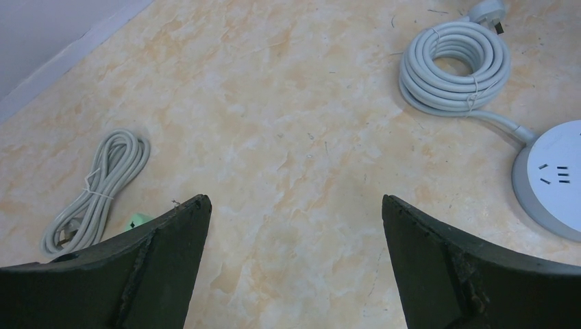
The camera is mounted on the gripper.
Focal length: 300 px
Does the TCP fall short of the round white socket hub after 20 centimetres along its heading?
no

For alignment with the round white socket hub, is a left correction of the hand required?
no

